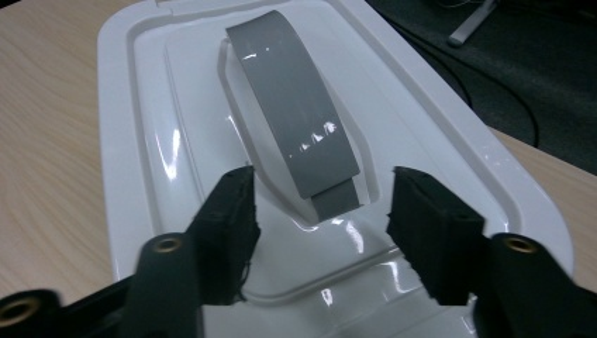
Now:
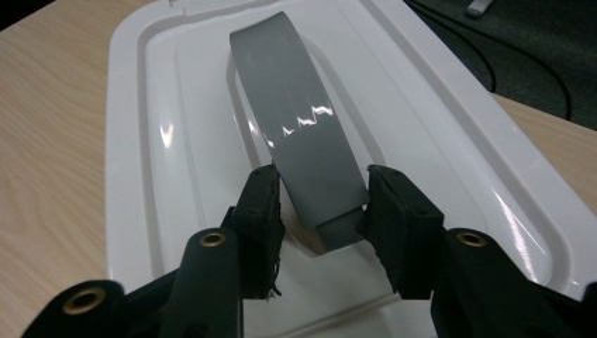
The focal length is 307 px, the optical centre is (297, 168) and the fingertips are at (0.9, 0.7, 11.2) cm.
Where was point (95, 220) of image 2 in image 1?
[72, 216]
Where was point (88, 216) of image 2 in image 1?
[64, 210]
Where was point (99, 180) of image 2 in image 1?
[77, 173]
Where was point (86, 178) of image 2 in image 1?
[62, 168]
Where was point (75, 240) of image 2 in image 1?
[47, 232]
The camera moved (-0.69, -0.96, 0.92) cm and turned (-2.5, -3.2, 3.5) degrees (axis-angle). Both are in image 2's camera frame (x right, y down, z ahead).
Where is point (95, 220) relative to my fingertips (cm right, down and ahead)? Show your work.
Match in image 1: (72, 216)
Lens distortion: small
Corrected for the turn = (72, 216) rotated by (2.5, 3.2, -3.5) degrees = (101, 213)
Parallax in y = 213 - 220 = -7 px, too small to triangulate
Estimated depth ≈ 26.1 cm
Right of the camera ≈ -17.4 cm
Down from the camera ≈ 4.4 cm
Offset = (right, down, depth) - fingertips = (-17.4, 4.4, 26.1) - (0.9, 0.7, 11.2) = (-18.3, 3.7, 14.9) cm
Is that point where the fingertips would close? no
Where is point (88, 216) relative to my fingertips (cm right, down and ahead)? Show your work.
Match in image 1: (64, 210)
Lens distortion: small
Corrected for the turn = (64, 210) rotated by (2.5, 3.2, -3.5) degrees = (94, 208)
Parallax in y = 208 - 216 = -8 px, too small to triangulate
Estimated depth ≈ 26.3 cm
Right of the camera ≈ -18.2 cm
Down from the camera ≈ 4.1 cm
Offset = (right, down, depth) - fingertips = (-18.2, 4.1, 26.3) - (0.9, 0.7, 11.2) = (-19.1, 3.4, 15.1) cm
Is that point where the fingertips would close? no
